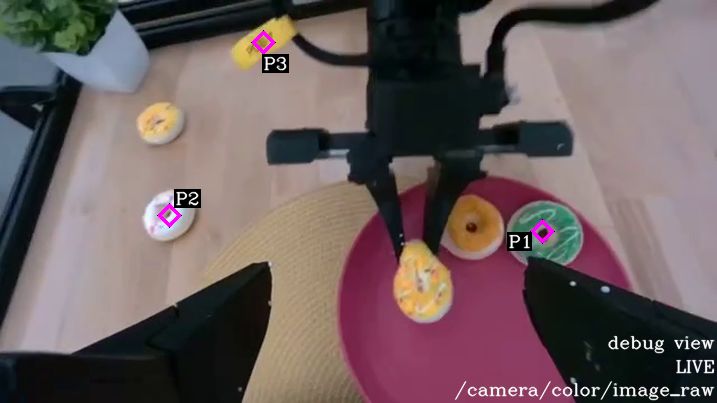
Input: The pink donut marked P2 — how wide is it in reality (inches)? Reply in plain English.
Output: The pink donut marked P2: about 2 inches.
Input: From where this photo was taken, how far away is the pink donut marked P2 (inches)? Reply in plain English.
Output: Looks like 13 inches.
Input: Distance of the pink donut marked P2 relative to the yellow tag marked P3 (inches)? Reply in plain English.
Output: I get 8 inches.
